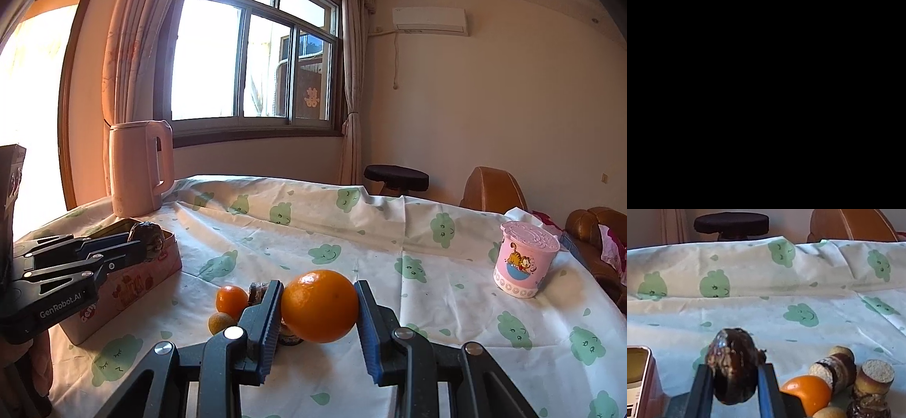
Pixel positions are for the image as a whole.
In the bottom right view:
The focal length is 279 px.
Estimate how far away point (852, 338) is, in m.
0.299
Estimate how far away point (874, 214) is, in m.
1.290
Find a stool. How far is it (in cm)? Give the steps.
Location: (732, 224)
Edge pixels: (693, 226), (769, 226)
Size in pixels = 769 - 693 = 76 px
Real size ≈ 58.5 cm
Distance from the camera = focal length * real size / size in pixels = 279 * 58.5 / 76 = 214.8 cm
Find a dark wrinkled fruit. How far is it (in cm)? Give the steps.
Location: (735, 371)
Edge pixels: (720, 402), (744, 330)
Size in pixels = sqrt((744 - 720)^2 + (402 - 330)^2) = 76 px
Real size ≈ 3.4 cm
Distance from the camera = focal length * real size / size in pixels = 279 * 3.4 / 76 = 12.5 cm
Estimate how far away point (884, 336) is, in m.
0.296
